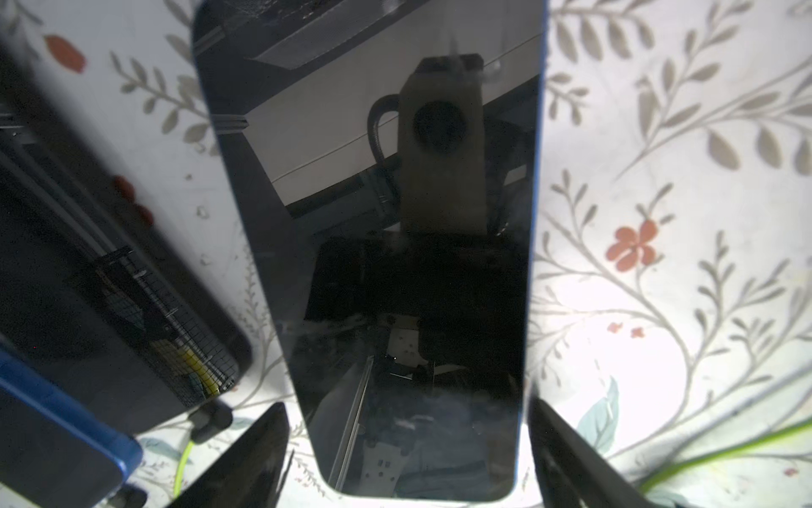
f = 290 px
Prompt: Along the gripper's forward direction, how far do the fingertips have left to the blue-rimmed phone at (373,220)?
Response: 0.009m

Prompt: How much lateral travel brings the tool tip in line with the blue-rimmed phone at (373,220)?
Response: left 0.009m

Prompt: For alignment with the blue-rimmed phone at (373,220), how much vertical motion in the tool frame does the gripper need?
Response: up 0.061m

